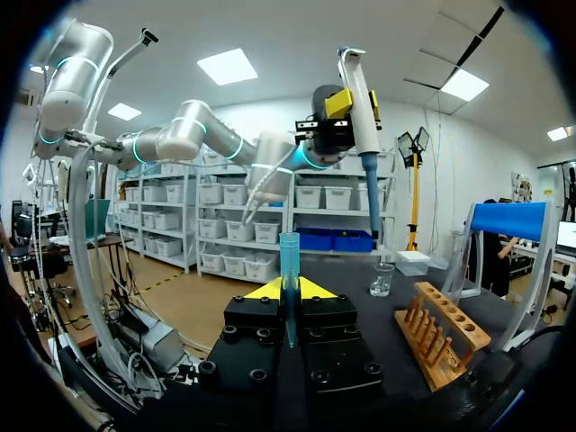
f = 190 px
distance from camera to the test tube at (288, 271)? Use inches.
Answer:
4.0 in.
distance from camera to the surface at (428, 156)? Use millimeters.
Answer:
2120 mm.
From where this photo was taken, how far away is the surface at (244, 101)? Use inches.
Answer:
104.2 in.
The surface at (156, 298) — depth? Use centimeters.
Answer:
142.8 cm.
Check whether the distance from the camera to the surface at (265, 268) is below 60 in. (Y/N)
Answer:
N.
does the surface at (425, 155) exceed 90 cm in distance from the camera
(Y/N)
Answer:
Y.
